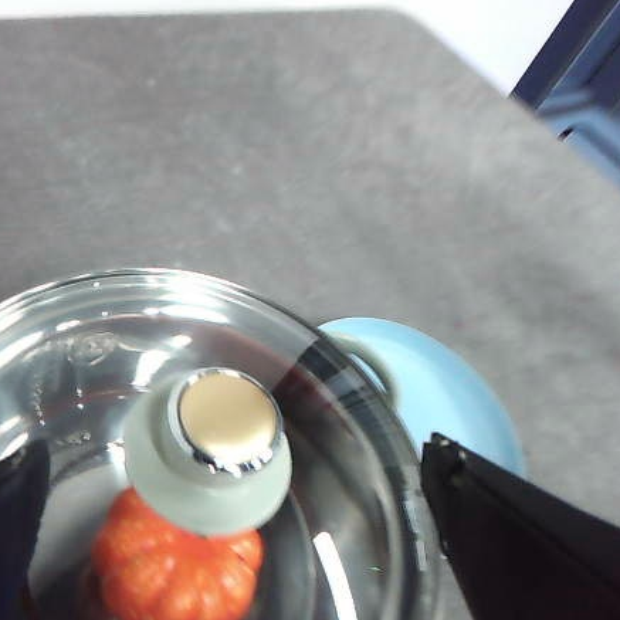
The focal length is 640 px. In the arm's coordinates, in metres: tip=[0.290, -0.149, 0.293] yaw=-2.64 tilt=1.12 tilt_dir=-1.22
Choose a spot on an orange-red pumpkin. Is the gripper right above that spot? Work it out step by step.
Orange-red pumpkin: at (176, 582)
Going straight down, the gripper lands: below the image
Gap right in the image ~ 0.019 m
Gap up in the image ~ 0.034 m
Image right, in the arm's axes = (cos(yaw), sin(yaw)) = (cos(-2.64), sin(-2.64)) = (-0.877, -0.481)
Image up, in the arm's axes = (-sin(yaw), cos(yaw)) = (0.481, -0.877)
Move = gap right * image right + gap up * image up = 0.019 * (-0.877, -0.481) + 0.034 * (0.481, -0.877) = (0.000, -0.039) m
New position = tip + move = (0.290, -0.149) + (0.000, -0.039) = (0.290, -0.188) m
Length of the move = sqrt(0.000**2 + (-0.039)**2) = 0.039 m
Lined up (within 0.02 m)? 0.039 >= 0.02, so no
